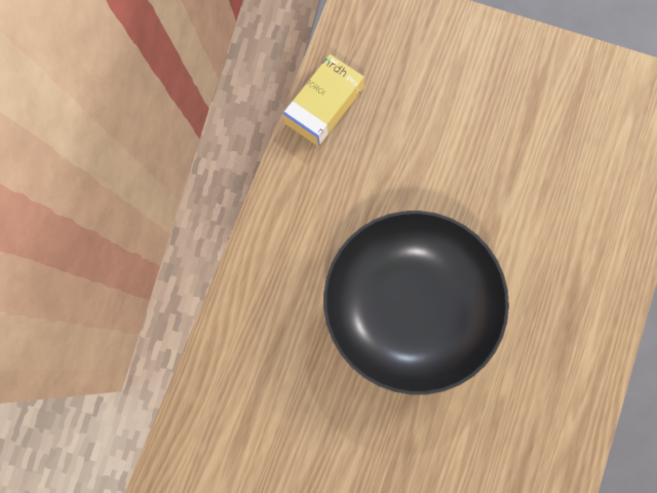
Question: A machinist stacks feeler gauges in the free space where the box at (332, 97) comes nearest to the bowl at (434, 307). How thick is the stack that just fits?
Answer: ~105 mm.

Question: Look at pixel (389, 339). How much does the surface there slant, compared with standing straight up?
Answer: ~86 deg.

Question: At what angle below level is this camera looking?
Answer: ~78 deg.

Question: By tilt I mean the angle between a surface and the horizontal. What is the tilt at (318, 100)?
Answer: ~0 deg.

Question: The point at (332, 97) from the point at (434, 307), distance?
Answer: ~230 mm.

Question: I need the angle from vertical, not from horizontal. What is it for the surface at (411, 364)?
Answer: ~58 deg.

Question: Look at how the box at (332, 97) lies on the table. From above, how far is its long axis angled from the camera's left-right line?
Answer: ~53 deg.

